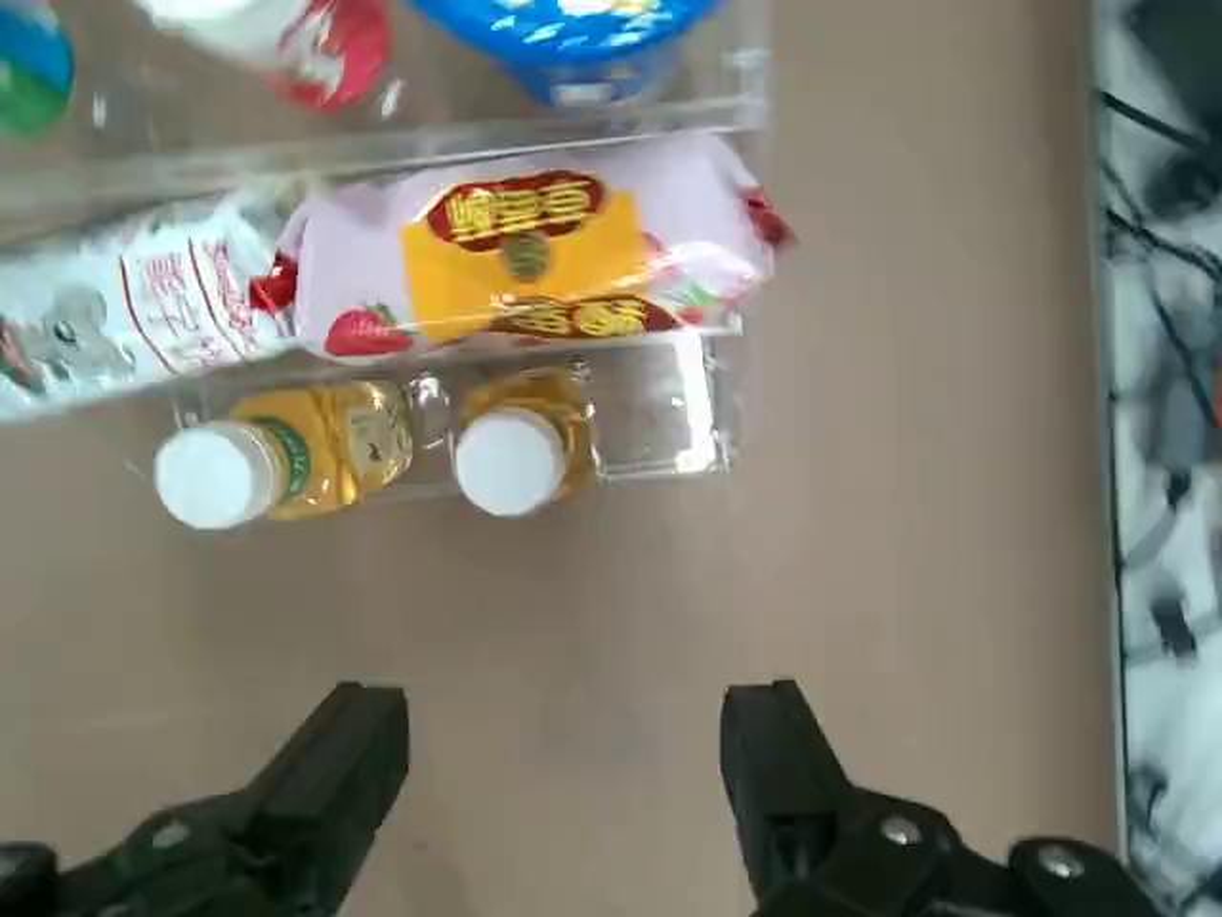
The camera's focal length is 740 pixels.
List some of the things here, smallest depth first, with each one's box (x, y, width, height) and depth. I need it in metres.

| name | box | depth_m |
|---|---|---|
| blue plastic container | [414, 0, 304, 107] | 0.164 |
| pink snack package | [256, 134, 534, 227] | 0.247 |
| white snack package | [0, 191, 292, 231] | 0.257 |
| bottle with white cap | [453, 367, 145, 151] | 0.271 |
| bottle with white cap | [155, 382, 257, 147] | 0.321 |
| black cable | [1098, 90, 122, 70] | 0.399 |
| black cable | [1100, 159, 122, 269] | 0.412 |
| black cable | [1119, 472, 74, 99] | 0.446 |
| black cable | [1125, 762, 44, 73] | 0.467 |

